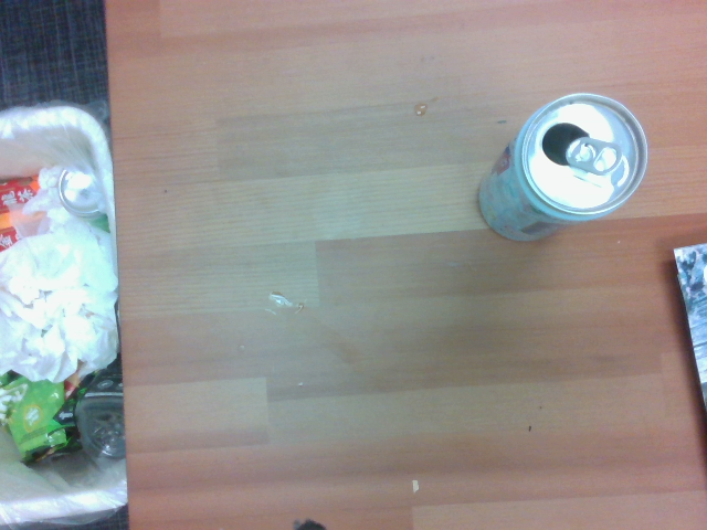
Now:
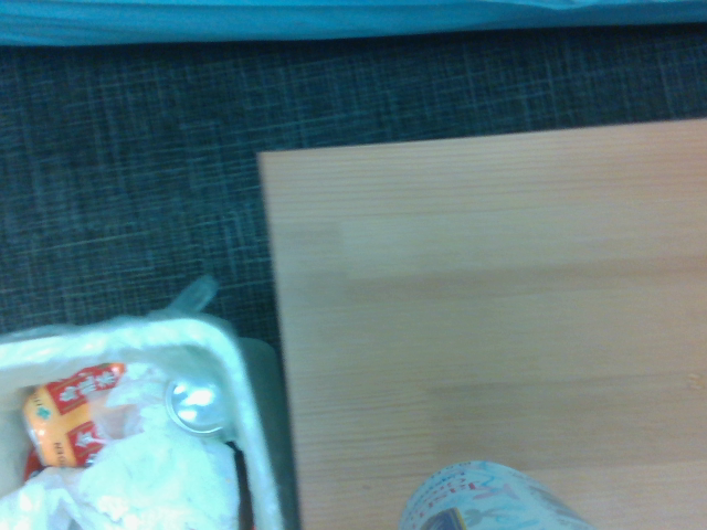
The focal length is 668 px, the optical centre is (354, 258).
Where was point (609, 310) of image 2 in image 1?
[352, 58]
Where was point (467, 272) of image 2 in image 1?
[247, 29]
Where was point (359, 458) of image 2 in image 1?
[164, 170]
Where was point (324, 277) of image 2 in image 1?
[141, 36]
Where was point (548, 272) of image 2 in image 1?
[307, 29]
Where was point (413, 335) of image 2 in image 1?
[206, 77]
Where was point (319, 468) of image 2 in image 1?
[134, 178]
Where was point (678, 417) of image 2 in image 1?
[403, 139]
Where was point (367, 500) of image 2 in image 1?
[168, 201]
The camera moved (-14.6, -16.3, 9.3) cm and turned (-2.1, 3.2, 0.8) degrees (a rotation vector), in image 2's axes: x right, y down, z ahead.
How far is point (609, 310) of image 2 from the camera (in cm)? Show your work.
In image 1: (352, 58)
Lens distortion: small
Corrected for the turn = (352, 58) rotated by (2.1, -3.2, -0.8) degrees = (311, 31)
Shift in x = 311 − 609 = -298 px
Pixels from centre = 311 − 354 = -43 px
Depth = (focal length × move right − pixels from centre × move ahead) ÷ shift = (668 × (-14.6) − (-43) × 9.3) ÷ (-298) = (-9752.8 − (-399.9)) ÷ (-298) = -9352.9 ÷ (-298) = 31.4 cm
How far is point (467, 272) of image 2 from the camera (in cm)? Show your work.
In image 1: (247, 29)
Lens distortion: small
Corrected for the turn = (247, 29) rotated by (2.1, -3.2, -0.8) degrees = (203, 0)
Shift in y = 0 − 272 = -272 px
Pixels from centre = 0 − 258 = -258 px
Depth = (focal length × move down − pixels from centre × move ahead) ÷ shift = (668 × (-16.3) − (-258) × 9.3) ÷ (-272) = (-10888.4 − (-2399.4)) ÷ (-272) = -8489 ÷ (-272) = 31.2 cm
